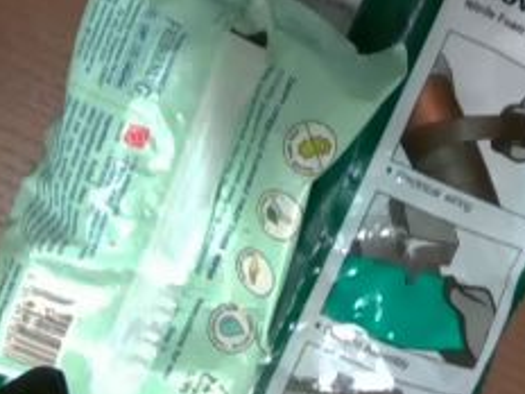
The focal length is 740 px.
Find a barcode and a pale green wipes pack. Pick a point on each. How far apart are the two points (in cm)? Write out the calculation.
Barcode: at (41, 320), depth ~ 18.3 cm
Pale green wipes pack: at (161, 202), depth ~ 17.8 cm
Gap in the image plane ~ 4.3 cm
Depth gap = 18.3 - 17.8 = 0.5 cm
Total distance = sqrt(gap in the image plane**2 + depth gap**2) = sqrt(4.3**2 + 0.5**2) = 4.3 cm
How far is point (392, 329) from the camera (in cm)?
20.8
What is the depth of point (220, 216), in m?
0.181
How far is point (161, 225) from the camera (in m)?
0.179
